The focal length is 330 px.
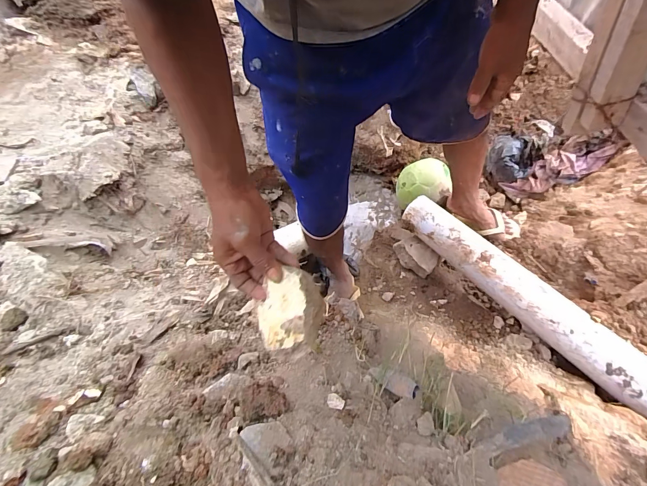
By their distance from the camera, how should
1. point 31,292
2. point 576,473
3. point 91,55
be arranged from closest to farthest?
point 576,473 → point 31,292 → point 91,55

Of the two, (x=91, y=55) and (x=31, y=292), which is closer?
(x=31, y=292)

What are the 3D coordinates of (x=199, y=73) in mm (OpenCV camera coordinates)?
(-135, -185, 363)

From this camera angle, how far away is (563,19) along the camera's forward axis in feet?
2.463

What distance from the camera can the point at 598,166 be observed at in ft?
3.583

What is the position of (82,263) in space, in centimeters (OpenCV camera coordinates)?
(-52.7, 4.4, 72.6)

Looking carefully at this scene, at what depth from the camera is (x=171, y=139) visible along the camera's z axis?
960 millimetres

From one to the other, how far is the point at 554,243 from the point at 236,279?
0.962 meters

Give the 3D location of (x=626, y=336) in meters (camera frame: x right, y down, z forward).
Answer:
(0.701, 0.217, 0.767)

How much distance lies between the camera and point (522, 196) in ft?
3.819

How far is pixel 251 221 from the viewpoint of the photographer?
1.280 ft

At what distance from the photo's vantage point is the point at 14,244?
24.34 inches

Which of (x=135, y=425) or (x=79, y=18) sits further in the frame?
(x=79, y=18)

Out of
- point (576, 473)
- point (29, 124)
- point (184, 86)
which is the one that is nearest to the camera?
point (184, 86)

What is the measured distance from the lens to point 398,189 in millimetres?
1202

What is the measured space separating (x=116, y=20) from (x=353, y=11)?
44.03 inches

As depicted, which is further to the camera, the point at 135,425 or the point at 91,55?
the point at 91,55

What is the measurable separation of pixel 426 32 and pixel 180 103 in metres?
0.368

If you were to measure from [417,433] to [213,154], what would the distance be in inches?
17.32

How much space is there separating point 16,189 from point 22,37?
692 mm

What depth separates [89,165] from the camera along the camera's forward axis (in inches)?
31.57

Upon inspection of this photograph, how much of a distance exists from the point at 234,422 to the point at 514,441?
350mm

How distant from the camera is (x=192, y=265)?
0.865 m
